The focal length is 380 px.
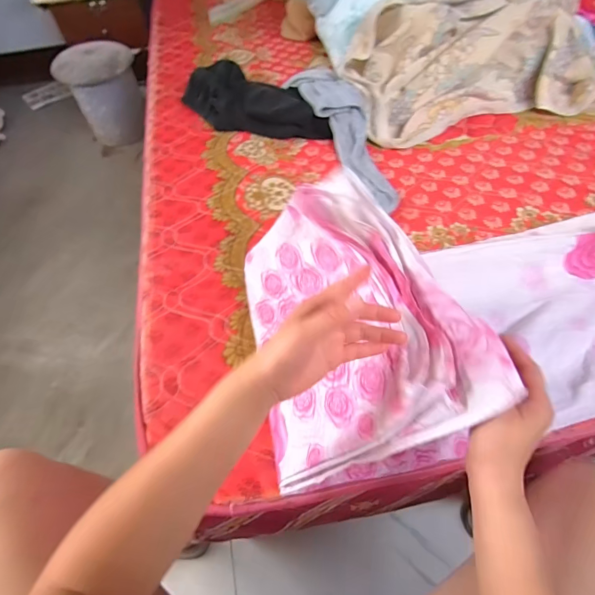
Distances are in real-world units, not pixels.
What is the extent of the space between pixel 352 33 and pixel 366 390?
105.1cm

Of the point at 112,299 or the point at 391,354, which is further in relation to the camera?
the point at 112,299

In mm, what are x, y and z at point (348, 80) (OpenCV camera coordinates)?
(130, -552, 955)

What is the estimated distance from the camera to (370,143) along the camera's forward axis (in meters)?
0.896

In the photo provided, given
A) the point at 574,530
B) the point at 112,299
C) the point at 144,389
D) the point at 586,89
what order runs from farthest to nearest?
the point at 112,299 > the point at 586,89 > the point at 144,389 > the point at 574,530

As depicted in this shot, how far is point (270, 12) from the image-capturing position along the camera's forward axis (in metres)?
1.470

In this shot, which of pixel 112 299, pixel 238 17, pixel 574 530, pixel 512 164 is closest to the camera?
pixel 574 530

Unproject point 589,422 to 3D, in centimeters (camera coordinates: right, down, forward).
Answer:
(38.3, 16.4, 49.3)

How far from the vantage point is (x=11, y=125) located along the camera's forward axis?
205.5 centimetres

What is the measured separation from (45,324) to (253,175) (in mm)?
896

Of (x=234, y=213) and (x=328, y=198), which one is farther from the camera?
(x=234, y=213)

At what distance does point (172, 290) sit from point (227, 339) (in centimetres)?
15.5

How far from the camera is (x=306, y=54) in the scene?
4.154ft

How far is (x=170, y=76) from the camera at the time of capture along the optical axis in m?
1.200

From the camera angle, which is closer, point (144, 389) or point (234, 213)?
point (144, 389)

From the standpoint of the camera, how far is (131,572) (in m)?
0.296

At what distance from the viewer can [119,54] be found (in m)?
1.694

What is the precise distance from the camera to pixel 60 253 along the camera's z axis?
1.375m

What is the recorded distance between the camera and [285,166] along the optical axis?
0.869 m

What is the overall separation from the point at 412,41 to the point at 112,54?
1.399 m

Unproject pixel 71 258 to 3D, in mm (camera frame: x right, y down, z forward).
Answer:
(-810, -141, 1349)

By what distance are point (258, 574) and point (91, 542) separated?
67.2cm

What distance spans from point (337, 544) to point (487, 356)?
0.695 metres
